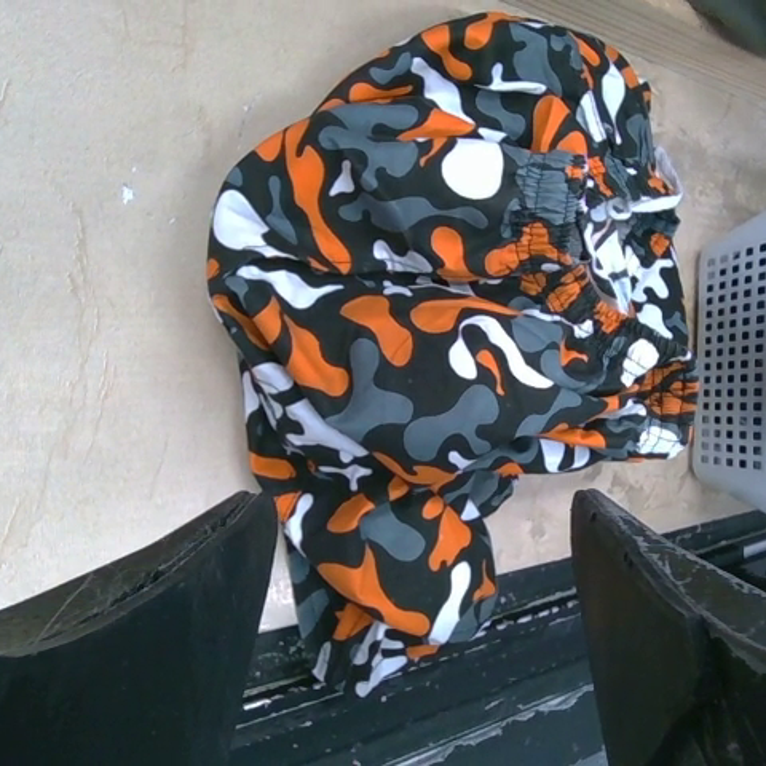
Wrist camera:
Relative to the end effector, the white perforated basket located at column 749, row 278 falls on the right.
The fingertips would draw even with the white perforated basket located at column 749, row 278 after a forward move of 316 millimetres.
